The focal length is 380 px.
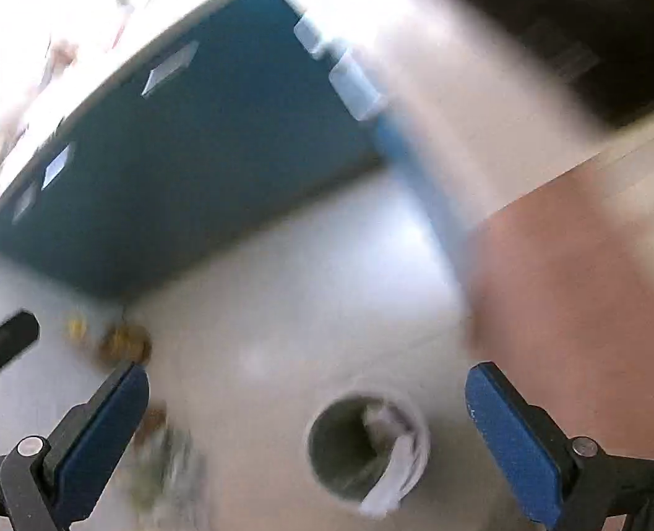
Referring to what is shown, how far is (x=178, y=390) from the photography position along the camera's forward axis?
3.871 ft

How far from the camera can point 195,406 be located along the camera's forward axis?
113.2cm

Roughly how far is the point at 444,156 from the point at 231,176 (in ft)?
2.85

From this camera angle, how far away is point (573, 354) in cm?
16.4

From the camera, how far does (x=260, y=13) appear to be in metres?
0.64

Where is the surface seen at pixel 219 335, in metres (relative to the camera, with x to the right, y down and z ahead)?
(-0.345, 0.231, 1.202)

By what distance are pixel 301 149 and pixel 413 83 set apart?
0.77m

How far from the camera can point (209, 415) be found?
110.0 cm

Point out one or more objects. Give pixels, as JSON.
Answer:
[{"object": "bin", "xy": [366, 448]}]

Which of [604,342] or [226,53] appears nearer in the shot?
[604,342]

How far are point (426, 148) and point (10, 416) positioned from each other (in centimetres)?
121.1

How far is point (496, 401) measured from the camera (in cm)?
9.1

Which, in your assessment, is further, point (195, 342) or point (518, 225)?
point (195, 342)

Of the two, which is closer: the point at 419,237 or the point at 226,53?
the point at 226,53

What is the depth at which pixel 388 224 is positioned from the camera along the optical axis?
1.11 metres

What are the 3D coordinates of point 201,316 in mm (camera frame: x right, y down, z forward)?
(-429, 179, 1265)

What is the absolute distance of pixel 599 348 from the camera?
0.16 meters

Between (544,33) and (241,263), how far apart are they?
1164mm
